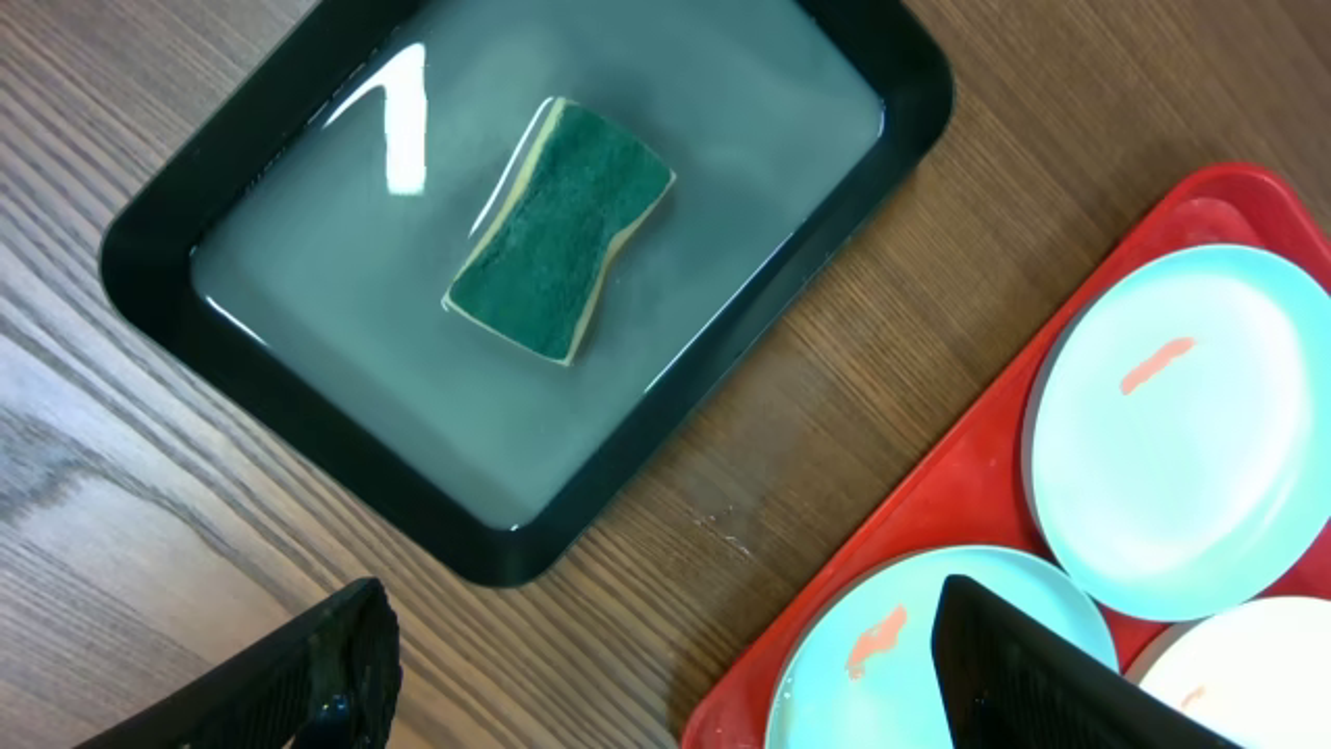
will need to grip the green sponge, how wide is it About 4.7 cm.
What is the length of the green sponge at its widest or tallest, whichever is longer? About 8.8 cm.
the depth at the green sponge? About 24.9 cm.
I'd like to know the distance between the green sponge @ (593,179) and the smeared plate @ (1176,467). About 32.5 cm.
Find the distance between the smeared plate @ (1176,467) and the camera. About 34.2 cm.
